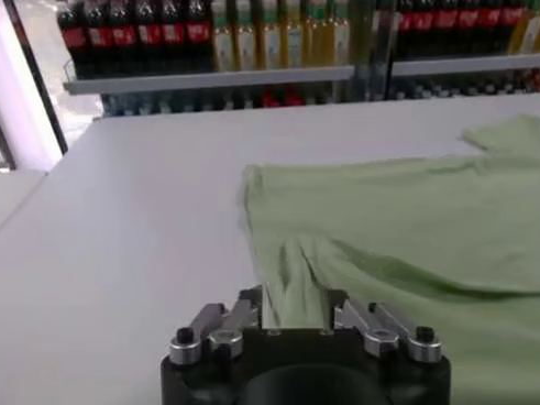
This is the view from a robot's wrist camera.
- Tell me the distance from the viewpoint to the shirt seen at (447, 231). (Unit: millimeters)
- 360 mm
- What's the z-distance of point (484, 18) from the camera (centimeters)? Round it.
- 112 cm
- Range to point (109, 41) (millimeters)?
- 1048 mm
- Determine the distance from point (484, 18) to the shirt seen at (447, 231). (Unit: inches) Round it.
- 43 in
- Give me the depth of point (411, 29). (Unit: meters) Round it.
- 1.12 m
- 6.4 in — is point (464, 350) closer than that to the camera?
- no
